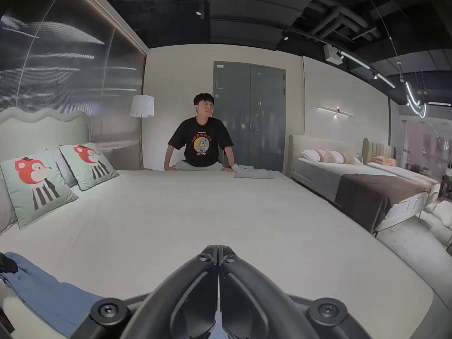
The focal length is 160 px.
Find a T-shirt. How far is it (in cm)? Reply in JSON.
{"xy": [201, 140], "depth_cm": 152.3}
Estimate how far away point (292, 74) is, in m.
2.55
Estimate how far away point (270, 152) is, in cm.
297.4
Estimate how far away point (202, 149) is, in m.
1.54
